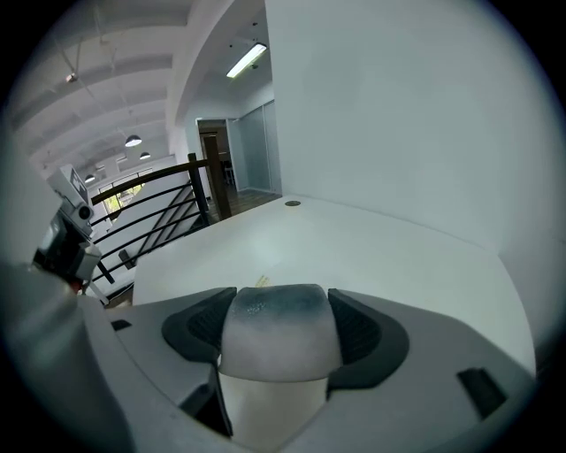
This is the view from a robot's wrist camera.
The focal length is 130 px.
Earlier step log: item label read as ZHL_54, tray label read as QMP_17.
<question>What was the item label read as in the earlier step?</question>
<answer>ZHL_54</answer>
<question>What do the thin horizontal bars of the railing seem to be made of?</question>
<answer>Dark painted metal</answer>
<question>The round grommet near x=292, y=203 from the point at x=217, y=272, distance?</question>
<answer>Taking depth into account, the round grommet near x=292, y=203 and the point at x=217, y=272 are 36.4 centimeters apart.</answer>
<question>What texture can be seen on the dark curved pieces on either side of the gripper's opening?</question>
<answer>They have a row of fine ridges along their inner sides.</answer>
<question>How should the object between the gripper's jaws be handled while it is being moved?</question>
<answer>Keep a steady, gentle grip on it and move it slowly so it doesn't slip.</answer>
